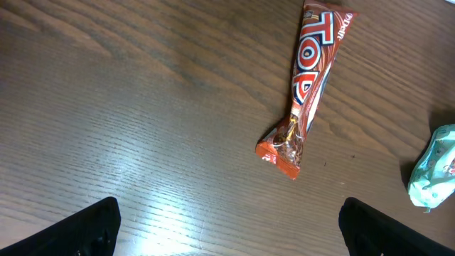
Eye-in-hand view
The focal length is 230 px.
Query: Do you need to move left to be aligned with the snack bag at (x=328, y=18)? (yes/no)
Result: no
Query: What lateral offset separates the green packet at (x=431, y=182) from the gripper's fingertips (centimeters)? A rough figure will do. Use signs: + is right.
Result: 25
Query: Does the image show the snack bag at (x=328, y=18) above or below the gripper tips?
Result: above
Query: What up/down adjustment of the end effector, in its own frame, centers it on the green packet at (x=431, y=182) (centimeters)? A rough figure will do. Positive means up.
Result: -11
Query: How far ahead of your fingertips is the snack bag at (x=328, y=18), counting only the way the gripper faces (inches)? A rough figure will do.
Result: 7
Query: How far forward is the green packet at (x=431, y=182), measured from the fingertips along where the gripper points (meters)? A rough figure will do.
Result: 0.16
